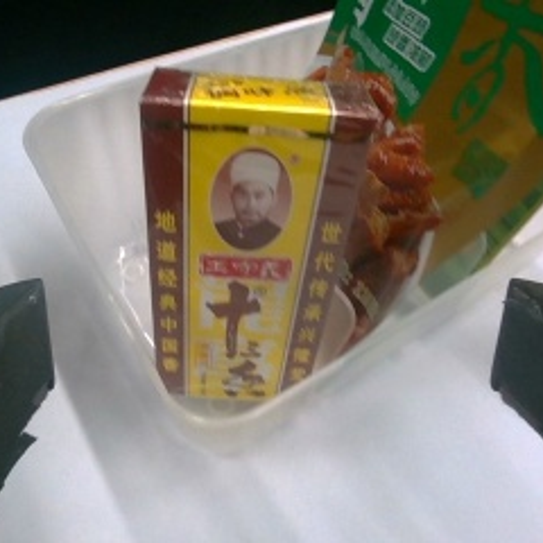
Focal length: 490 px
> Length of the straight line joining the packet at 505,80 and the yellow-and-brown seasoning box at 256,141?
0.074 metres
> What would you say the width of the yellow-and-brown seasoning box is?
0.058 metres
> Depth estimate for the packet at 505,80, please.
0.136 metres
